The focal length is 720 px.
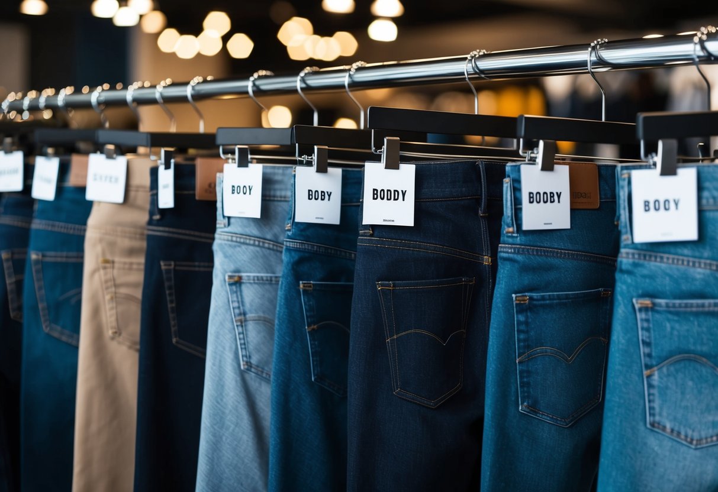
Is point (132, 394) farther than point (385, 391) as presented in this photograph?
Yes

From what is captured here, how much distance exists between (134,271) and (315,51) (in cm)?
440

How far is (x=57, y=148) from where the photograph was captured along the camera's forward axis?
2.06 metres

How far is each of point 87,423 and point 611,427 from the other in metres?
1.15

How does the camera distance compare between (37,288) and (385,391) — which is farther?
(37,288)

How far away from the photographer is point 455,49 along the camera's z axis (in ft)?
17.6

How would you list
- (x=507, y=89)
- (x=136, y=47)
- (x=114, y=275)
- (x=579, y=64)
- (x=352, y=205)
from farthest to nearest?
1. (x=136, y=47)
2. (x=507, y=89)
3. (x=114, y=275)
4. (x=352, y=205)
5. (x=579, y=64)

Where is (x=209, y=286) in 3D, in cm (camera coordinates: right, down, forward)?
(-32, 9, 154)

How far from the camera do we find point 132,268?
1.64m

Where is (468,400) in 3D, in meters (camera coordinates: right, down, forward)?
(0.18, 0.25, 1.16)

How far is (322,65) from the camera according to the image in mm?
6051

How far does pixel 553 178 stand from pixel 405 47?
15.4ft

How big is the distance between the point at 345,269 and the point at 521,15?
4154 millimetres

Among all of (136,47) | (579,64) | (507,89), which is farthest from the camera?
(136,47)

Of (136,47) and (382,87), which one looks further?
(136,47)

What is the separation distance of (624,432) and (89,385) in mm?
1151

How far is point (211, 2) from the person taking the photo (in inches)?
207

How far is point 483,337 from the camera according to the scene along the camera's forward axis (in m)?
1.17

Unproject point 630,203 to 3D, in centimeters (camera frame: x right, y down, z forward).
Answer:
(35, -5, 93)

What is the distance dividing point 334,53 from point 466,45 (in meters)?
1.10

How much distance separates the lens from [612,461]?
3.08 feet

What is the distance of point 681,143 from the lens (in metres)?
3.19

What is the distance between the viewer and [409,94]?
5.36 m
